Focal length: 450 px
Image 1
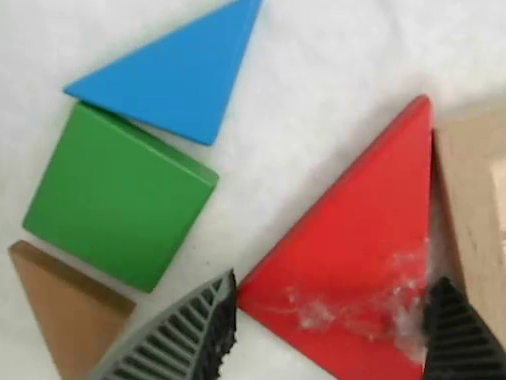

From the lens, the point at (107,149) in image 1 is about 0.099 metres away.
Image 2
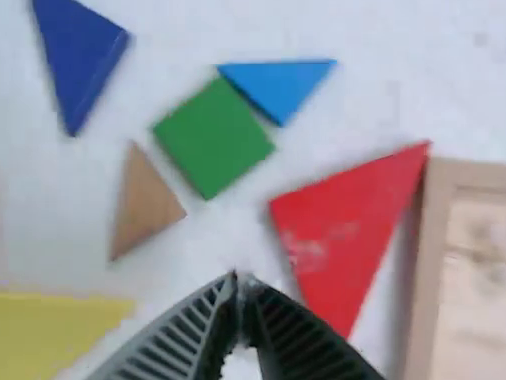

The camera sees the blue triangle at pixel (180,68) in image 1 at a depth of 0.095 metres.
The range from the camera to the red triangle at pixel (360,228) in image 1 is 0.107 metres.
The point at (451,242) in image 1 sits 0.112 metres from the camera.
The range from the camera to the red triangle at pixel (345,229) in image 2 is 0.172 metres.
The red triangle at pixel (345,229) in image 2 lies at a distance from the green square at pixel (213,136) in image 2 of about 0.062 metres.
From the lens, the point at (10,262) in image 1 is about 0.121 metres away.
